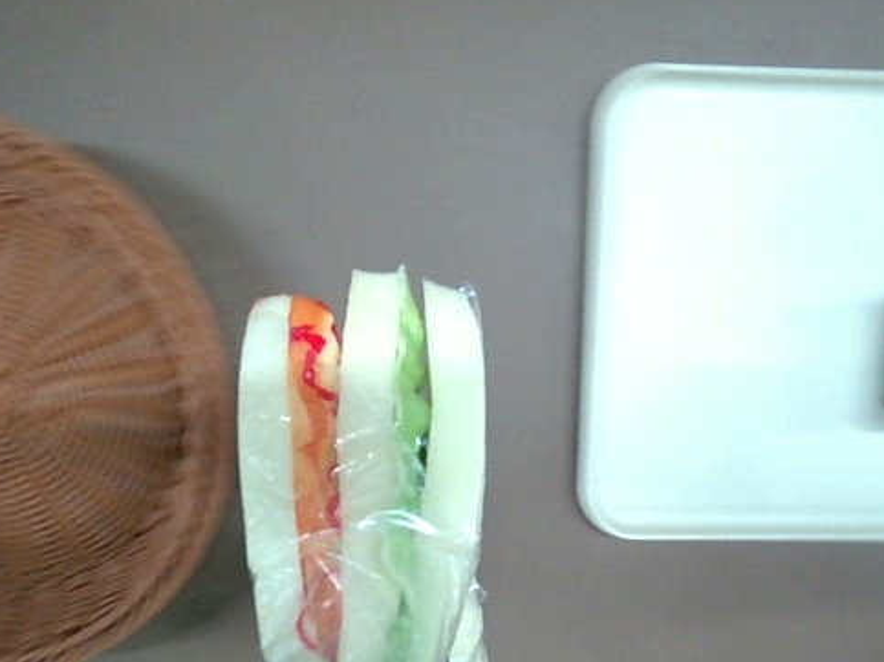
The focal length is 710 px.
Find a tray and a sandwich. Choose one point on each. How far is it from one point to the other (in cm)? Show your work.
Tray: pixel (743, 326), depth ≈ 41.2 cm
Sandwich: pixel (363, 527), depth ≈ 13.2 cm
Gap in the image plane ≈ 19.4 cm
Depth gap = 41.2 − 13.2 = 28.0 cm
Total distance = √(gap in the image plane² + depth gap²) = √(19.4² + 28.0²) = 34.1 cm
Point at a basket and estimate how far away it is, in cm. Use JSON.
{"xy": [50, 397], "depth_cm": 39.2}
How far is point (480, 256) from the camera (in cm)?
40.2
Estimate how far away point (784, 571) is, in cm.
44.3
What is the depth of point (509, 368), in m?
0.414
